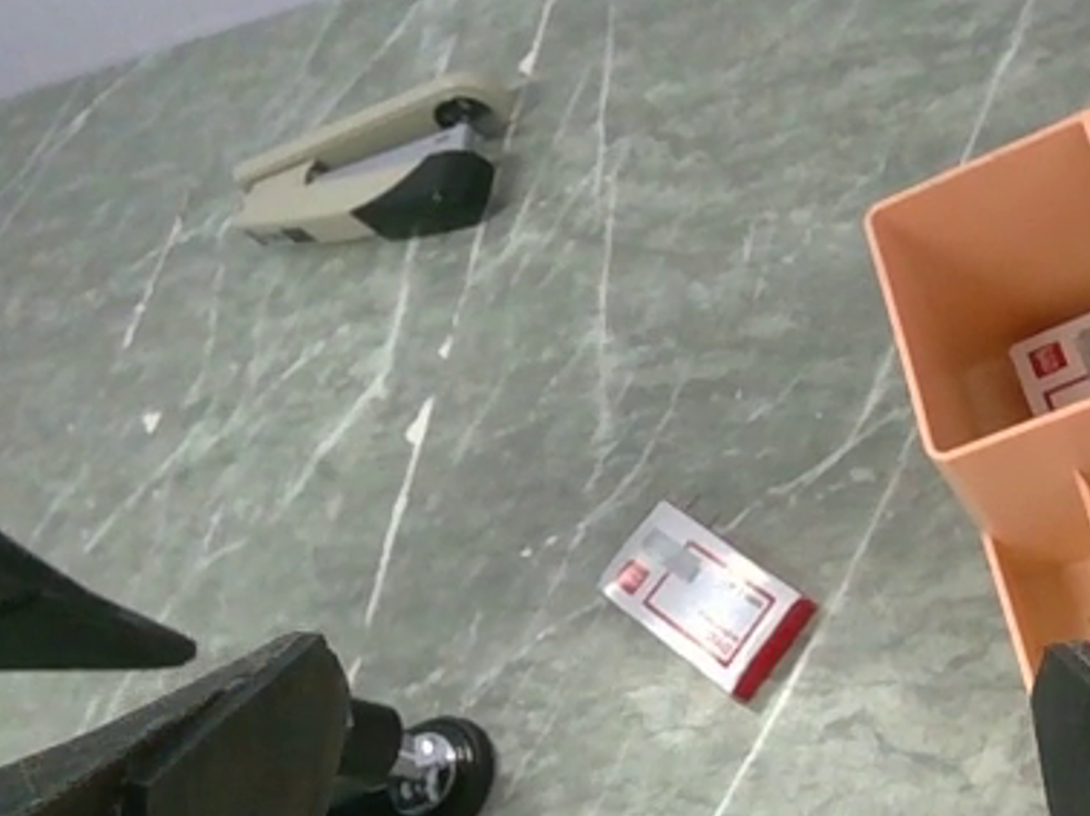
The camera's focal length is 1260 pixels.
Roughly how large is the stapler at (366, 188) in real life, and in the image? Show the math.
True size: about 13.2 cm
Edges: (255, 235), (503, 131)
Apparent size = sqrt((503 - 255)^2 + (235 - 131)^2) = 269 px
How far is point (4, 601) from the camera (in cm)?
34.2
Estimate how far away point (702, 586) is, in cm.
40.8
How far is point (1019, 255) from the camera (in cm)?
35.9
